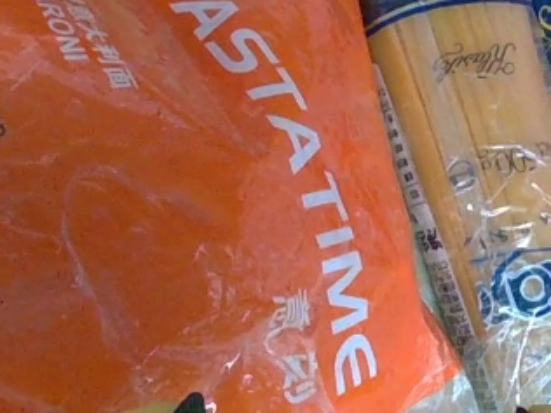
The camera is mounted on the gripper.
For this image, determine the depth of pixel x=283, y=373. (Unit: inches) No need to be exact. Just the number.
6

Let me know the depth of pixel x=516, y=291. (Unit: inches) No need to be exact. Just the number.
9

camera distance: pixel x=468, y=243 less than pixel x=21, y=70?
no

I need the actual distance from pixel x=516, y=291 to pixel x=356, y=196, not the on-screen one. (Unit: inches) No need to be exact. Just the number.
3

